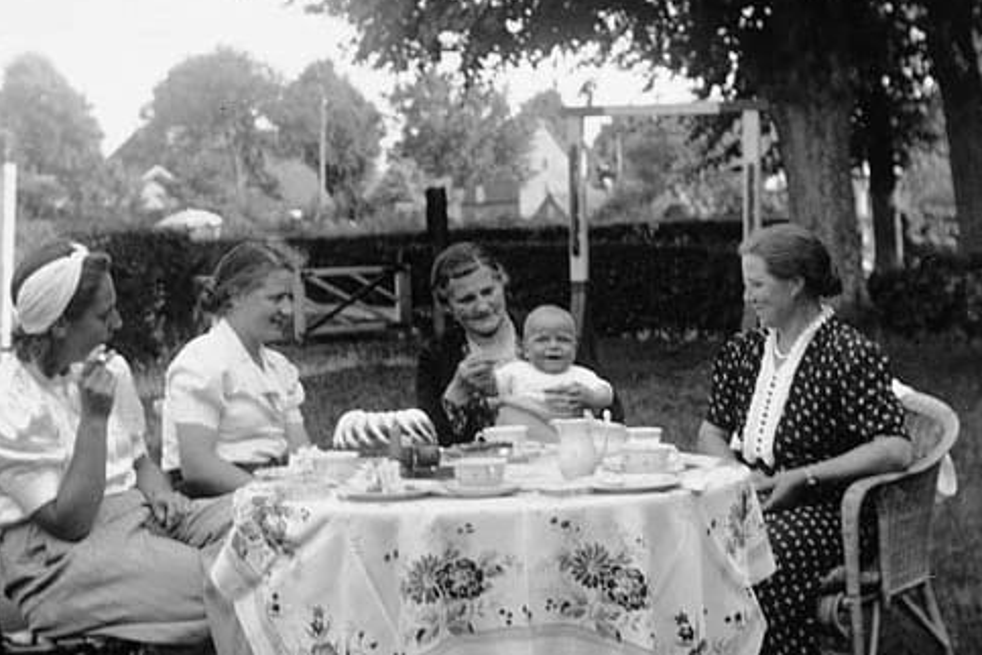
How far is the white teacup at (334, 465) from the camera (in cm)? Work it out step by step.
Opposite edges: (314, 463), (361, 463)
Physical size ≈ 11.5 cm
Size in the image = 361 - 314 = 47 px
Focal length ≈ 1610 px
Distance from the camera = focal length × physical size / size in the image = 1610 × 11.5 / 47 = 393.9 cm
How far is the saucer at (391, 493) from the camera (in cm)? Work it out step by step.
Opposite edges: (339, 498), (432, 491)
Physical size ≈ 21.4 cm
Size in the image = √((432 - 339)² + (498 - 491)²) = 93 px
Distance from the camera = focal length × physical size / size in the image = 1610 × 21.4 / 93 = 370.5 cm
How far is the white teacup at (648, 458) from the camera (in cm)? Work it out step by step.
Opposite edges: (621, 453), (676, 452)
Physical size ≈ 13.6 cm
Size in the image = √((676 - 621)² + (453 - 452)²) = 55 px
Distance from the camera = focal length × physical size / size in the image = 1610 × 13.6 / 55 = 398.1 cm
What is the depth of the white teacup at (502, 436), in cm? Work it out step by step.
Opposite edges: (476, 436), (526, 435)
Physical size ≈ 14.1 cm
Size in the image = √((526 - 476)² + (436 - 435)²) = 50 px
Distance from the camera = focal length × physical size / size in the image = 1610 × 14.1 / 50 = 454.0 cm
